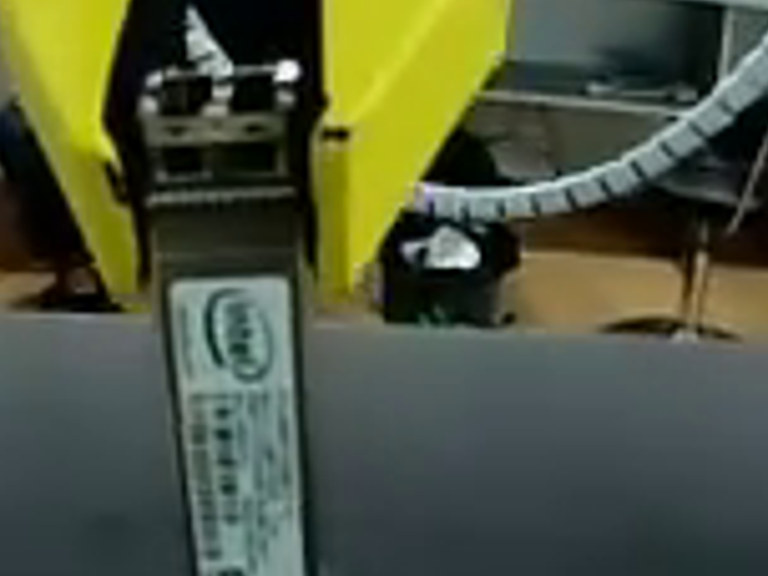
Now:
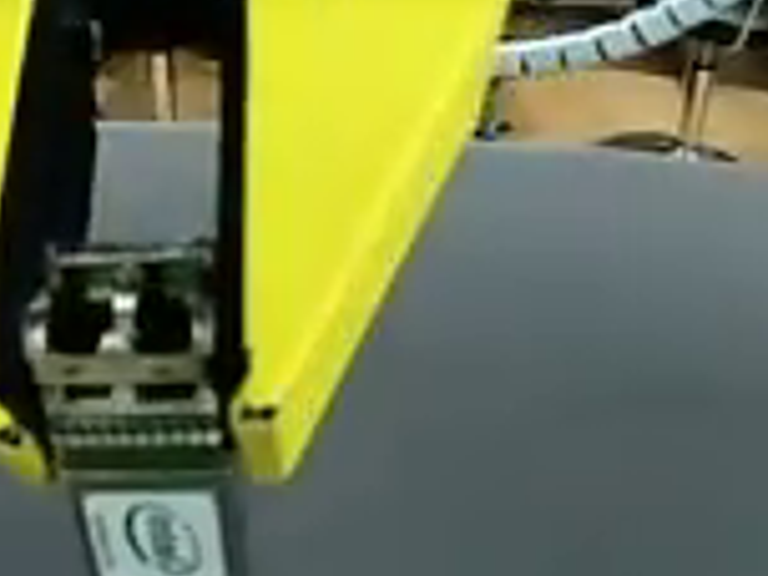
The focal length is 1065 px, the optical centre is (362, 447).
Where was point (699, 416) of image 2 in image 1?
[704, 575]
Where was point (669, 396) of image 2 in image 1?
[674, 558]
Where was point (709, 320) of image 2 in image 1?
[711, 485]
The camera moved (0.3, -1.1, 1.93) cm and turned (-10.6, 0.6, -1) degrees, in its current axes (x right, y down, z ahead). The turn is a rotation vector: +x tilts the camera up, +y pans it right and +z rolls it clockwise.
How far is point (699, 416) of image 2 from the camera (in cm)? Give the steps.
Match in image 1: (704, 575)
Lens distortion: too large to triangulate
Depth by eye ≈ 39.8 cm
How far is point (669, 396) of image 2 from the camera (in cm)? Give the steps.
Match in image 1: (674, 558)
Lens distortion: too large to triangulate
Depth by eye ≈ 40.6 cm
